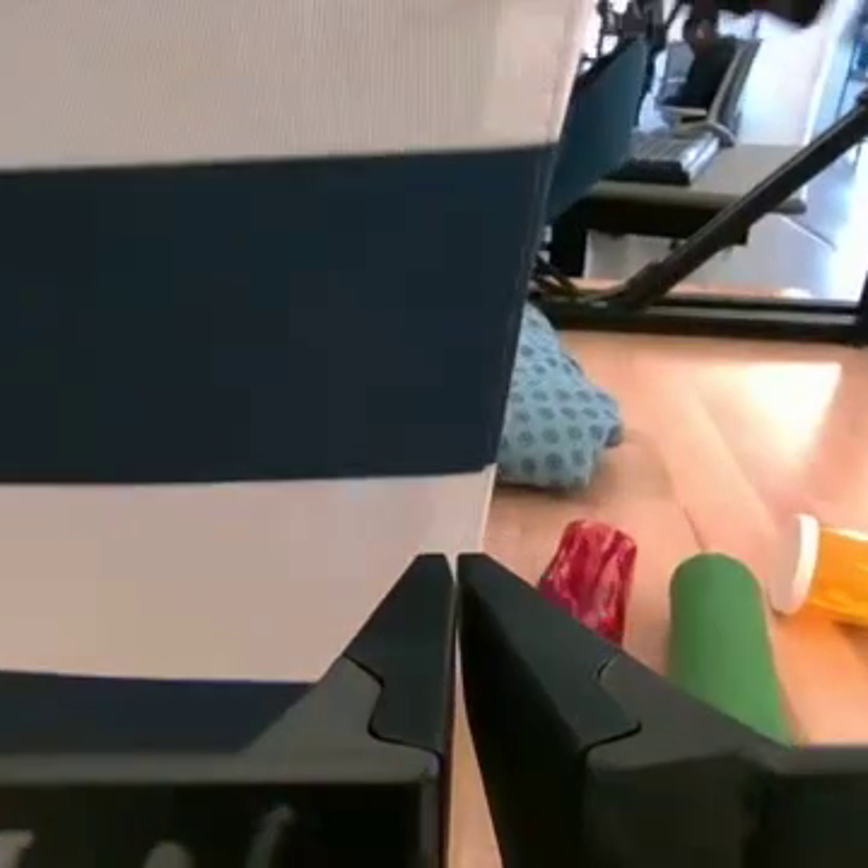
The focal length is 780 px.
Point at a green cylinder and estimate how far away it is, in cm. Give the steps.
Location: (722, 671)
Endpoints: (668, 662), (768, 643)
Span in pixels = √((768 − 668)² + (662 − 643)²) = 102 px
True span ≈ 3.8 cm
Distance = focal length × true span / span in pixels = 780 × 3.8 / 102 = 29.1 cm
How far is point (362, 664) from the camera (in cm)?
7.3
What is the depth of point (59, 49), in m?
0.12
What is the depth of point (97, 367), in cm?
15.7
